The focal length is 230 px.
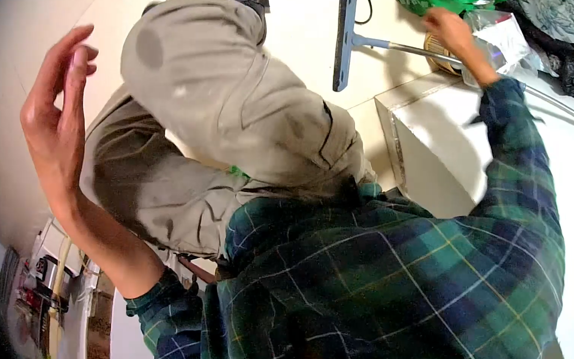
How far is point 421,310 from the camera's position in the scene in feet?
0.472

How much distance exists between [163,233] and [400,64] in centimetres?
81.5

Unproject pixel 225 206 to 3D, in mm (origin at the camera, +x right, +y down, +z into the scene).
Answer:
(-103, 46, 378)

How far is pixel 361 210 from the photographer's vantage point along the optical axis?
0.914 ft

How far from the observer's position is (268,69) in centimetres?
20.6

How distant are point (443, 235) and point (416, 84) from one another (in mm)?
689

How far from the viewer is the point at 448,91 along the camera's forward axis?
592mm

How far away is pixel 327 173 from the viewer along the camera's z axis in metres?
0.315

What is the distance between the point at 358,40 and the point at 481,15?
382mm

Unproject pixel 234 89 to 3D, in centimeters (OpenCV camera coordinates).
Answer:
(-4.6, -7.5, 18.5)

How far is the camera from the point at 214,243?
38.9 cm

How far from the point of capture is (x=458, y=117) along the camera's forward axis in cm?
52.0

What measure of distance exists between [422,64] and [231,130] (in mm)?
784

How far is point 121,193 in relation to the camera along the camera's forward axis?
0.815 feet

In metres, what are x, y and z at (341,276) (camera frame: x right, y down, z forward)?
(0.047, 0.089, 0.196)

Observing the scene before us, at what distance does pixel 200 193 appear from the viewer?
348mm
